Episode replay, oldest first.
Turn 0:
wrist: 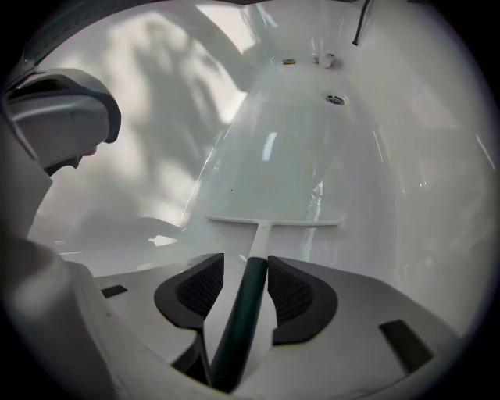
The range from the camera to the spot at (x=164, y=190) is 20.4 centimetres.
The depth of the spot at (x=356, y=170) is 19.6 centimetres.
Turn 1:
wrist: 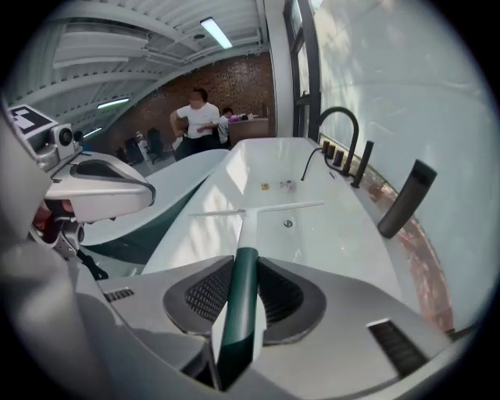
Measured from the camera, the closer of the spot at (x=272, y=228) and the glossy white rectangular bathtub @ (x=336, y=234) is the glossy white rectangular bathtub @ (x=336, y=234).
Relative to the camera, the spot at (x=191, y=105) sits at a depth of 114.0 centimetres.
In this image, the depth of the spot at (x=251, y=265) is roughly 10.1 centimetres.
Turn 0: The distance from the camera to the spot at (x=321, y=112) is 26.5 centimetres.
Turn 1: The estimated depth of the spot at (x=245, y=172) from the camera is 106.7 centimetres.
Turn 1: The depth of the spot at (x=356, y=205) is 34.2 centimetres.
